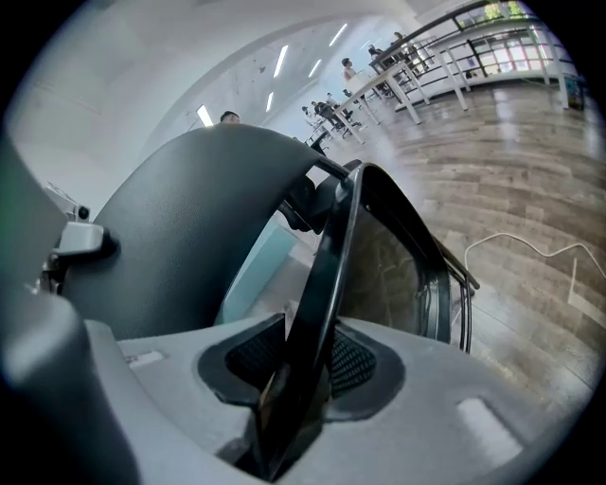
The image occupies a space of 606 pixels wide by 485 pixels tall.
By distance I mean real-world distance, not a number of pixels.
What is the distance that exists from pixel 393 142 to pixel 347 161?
0.943m

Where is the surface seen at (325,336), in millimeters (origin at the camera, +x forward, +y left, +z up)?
(87, -13, -64)

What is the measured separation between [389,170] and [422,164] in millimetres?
356

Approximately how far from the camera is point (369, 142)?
1960 mm

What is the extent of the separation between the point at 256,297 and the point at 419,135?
6.588 ft

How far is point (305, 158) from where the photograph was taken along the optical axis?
18.9 cm

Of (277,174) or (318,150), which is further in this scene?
(318,150)

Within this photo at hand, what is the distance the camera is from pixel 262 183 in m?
0.155

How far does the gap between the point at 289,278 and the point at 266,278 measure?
0.025 metres

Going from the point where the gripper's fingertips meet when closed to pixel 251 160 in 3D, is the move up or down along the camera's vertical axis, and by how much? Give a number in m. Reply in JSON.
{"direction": "up", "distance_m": 0.154}

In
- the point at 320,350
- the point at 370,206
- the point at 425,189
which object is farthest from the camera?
the point at 425,189

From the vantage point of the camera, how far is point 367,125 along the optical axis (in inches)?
99.23

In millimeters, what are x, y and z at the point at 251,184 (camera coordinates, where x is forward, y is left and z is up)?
(148, 61, 67)

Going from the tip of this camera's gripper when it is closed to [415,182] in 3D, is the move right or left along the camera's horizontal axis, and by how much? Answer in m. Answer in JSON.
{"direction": "right", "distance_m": 0.861}

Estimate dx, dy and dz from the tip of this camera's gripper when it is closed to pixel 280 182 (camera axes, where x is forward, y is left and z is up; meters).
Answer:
(0.061, 0.024, 0.130)

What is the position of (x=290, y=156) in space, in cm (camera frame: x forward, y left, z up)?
(17.7, 2.1, 11.9)

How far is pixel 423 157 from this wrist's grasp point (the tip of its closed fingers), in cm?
155.9

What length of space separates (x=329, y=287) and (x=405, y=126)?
245.5 cm

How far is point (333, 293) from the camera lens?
3.81 inches

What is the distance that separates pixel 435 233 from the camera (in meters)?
0.629

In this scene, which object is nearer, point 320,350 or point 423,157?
point 320,350

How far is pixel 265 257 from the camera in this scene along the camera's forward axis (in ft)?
0.413

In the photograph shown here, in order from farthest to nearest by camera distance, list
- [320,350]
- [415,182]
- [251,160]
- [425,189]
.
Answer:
[415,182]
[425,189]
[251,160]
[320,350]

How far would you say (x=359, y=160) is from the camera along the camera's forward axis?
33.63 inches

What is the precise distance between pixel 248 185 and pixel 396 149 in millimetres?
1910

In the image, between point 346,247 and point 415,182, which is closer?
point 346,247

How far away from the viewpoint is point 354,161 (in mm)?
877
